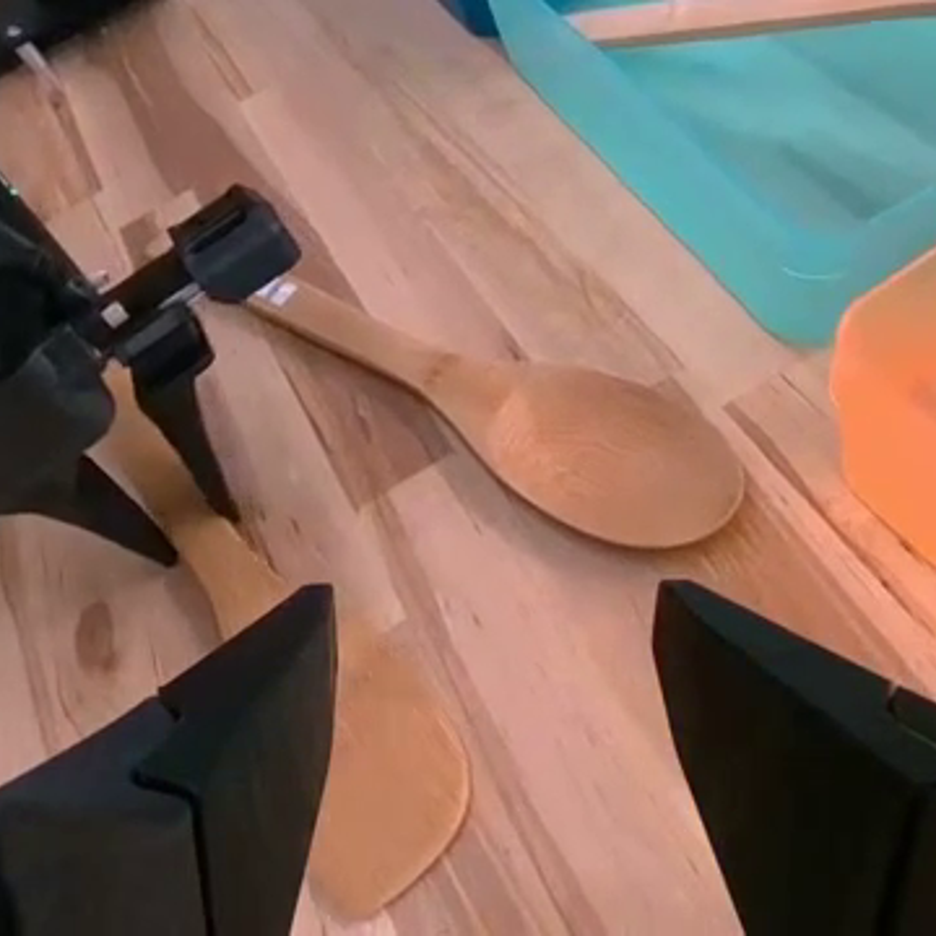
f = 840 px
### left or right of the gripper, the wooden spoon located at x=544, y=430?
Right.

### After going 20 inches forward, am I still short of the wooden spoon located at x=544, y=430?
No.

